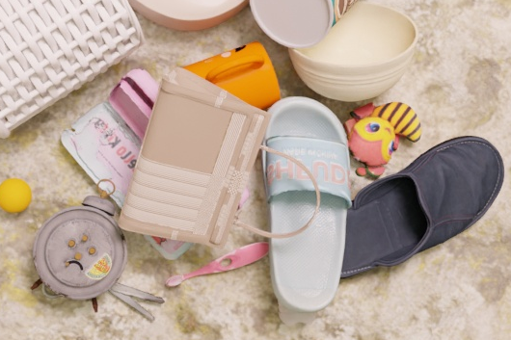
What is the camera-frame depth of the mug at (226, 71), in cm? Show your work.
Edge pixels: (185, 69), (260, 42)
Real size across the line of sight: about 9.0 cm
Size in the image = sqrt((260 - 185)^2 + (69 - 42)^2) = 80 px
Focal length: about 880 px
Distance from the camera = focal length * real size / size in the image = 880 * 9.0 / 80 = 99.0 cm
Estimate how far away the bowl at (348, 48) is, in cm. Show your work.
Edge pixels: (309, 88), (411, 19)
Real size across the line of sight: about 14.2 cm
Size in the image = sqrt((411 - 309)^2 + (88 - 19)^2) = 123 px
Distance from the camera = focal length * real size / size in the image = 880 * 14.2 / 123 = 101.6 cm
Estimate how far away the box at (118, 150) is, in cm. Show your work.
Edge pixels: (75, 122), (189, 249)
Real size across the line of sight: about 19.6 cm
Size in the image = sqrt((189 - 75)^2 + (249 - 122)^2) = 171 px
Distance from the camera = focal length * real size / size in the image = 880 * 19.6 / 171 = 100.9 cm
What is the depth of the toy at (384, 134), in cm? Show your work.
Edge pixels: (372, 102), (372, 179)
Real size across the line of sight: about 9.3 cm
Size in the image = 179 - 102 = 77 px
Distance from the camera = focal length * real size / size in the image = 880 * 9.3 / 77 = 106.3 cm
